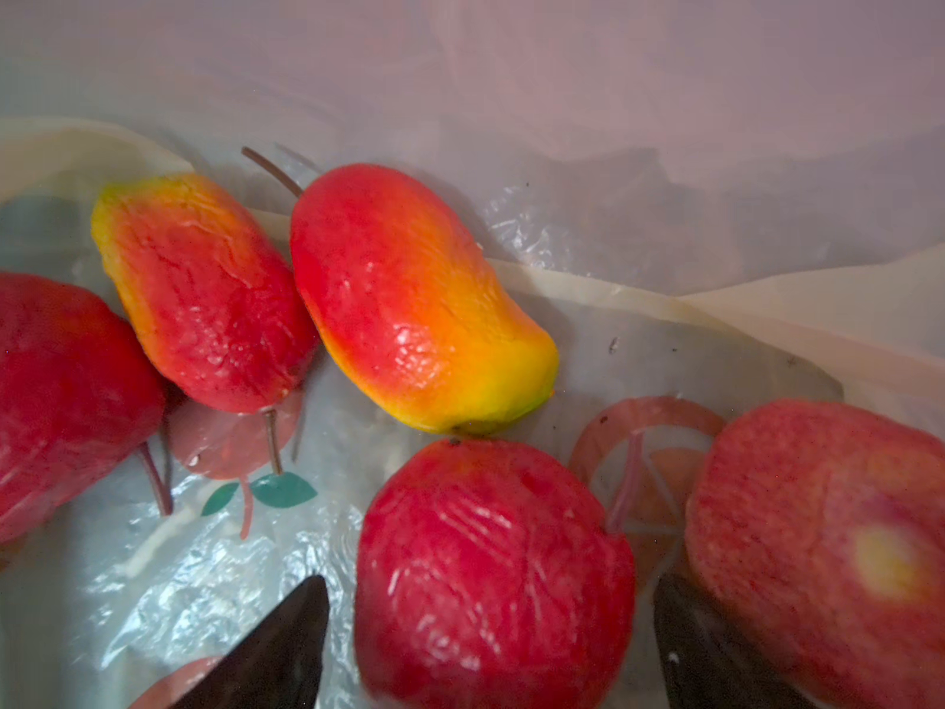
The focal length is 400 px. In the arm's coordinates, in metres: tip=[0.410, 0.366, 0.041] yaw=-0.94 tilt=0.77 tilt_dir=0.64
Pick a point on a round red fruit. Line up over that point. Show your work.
Round red fruit: pixel (494, 540)
Going straight down, the gripper lands at: (493, 590)
Error right in the picture ≈ 0.000 m
Error up in the picture ≈ 0.012 m
Picture right, in the arm's axes = (cos(yaw), sin(yaw)) = (cos(-0.94), sin(-0.94)) = (0.590, -0.808)
Picture up, in the arm's axes = (-sin(yaw), cos(yaw)) = (0.808, 0.590)
Move = error right * picture right + error up * picture up = 0.000 * (0.590, -0.808) + 0.012 * (0.808, 0.590) = (0.010, 0.007) m
Target = tip + move = (0.410, 0.366) + (0.010, 0.007) = (0.420, 0.373) m
Distance to move = sqrt(0.010^2 + 0.007^2) = 0.012 m
Lined up to begin with (within 0.02 m)? 0.012 < 0.02, so yes
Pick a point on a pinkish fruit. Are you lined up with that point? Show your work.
Pinkish fruit: pixel (855, 552)
Going straight down, the gripper lands at: (493, 590)
Error right in the picture ≈ 0.068 m
Error up in the picture ≈ 0.011 m
Picture right, in the arm's axes = (cos(yaw), sin(yaw)) = (cos(-0.94), sin(-0.94)) = (0.590, -0.808)
Picture up, in the arm's axes = (-sin(yaw), cos(yaw)) = (0.808, 0.590)
Move = error right * picture right + error up * picture up = 0.068 * (0.590, -0.808) + 0.011 * (0.808, 0.590) = (0.049, -0.048) m
Target = tip + move = (0.410, 0.366) + (0.049, -0.048) = (0.459, 0.318) m
Distance to move = sqrt(0.049^2 + (-0.048)^2) = 0.069 m
Lined up (within 0.02 m)? 0.069 >= 0.02, so no
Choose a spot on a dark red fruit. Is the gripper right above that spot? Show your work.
Dark red fruit: pixel (33, 404)
Going straight down, the gripper lands at: (493, 590)
Error right in the picture ≈ -0.104 m
Error up in the picture ≈ 0.037 m
Picture right, in the arm's axes = (cos(yaw), sin(yaw)) = (cos(-0.94), sin(-0.94)) = (0.590, -0.808)
Picture up, in the arm's axes = (-sin(yaw), cos(yaw)) = (0.808, 0.590)
Move = error right * picture right + error up * picture up = -0.104 * (0.590, -0.808) + 0.037 * (0.808, 0.590) = (-0.031, 0.106) m
Target = tip + move = (0.410, 0.366) + (-0.031, 0.106) = (0.379, 0.472) m
Distance to move = sqrt((-0.031)^2 + 0.106^2) = 0.110 m
Lined up (within 0.02 m)? 0.110 >= 0.02, so no
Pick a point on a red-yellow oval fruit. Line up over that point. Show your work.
Red-yellow oval fruit: pixel (206, 295)
Going straight down, the gripper lands at: (493, 590)
Error right in the picture ≈ -0.073 m
Error up in the picture ≈ 0.063 m
Picture right, in the arm's axes = (cos(yaw), sin(yaw)) = (cos(-0.94), sin(-0.94)) = (0.590, -0.808)
Picture up, in the arm's axes = (-sin(yaw), cos(yaw)) = (0.808, 0.590)
Move = error right * picture right + error up * picture up = -0.073 * (0.590, -0.808) + 0.063 * (0.808, 0.590) = (0.008, 0.096) m
Target = tip + move = (0.410, 0.366) + (0.008, 0.096) = (0.418, 0.462) m
Distance to move = sqrt(0.008^2 + 0.096^2) = 0.096 m
Lined up to begin with (within 0.02 m)? 0.096 >= 0.02, so no
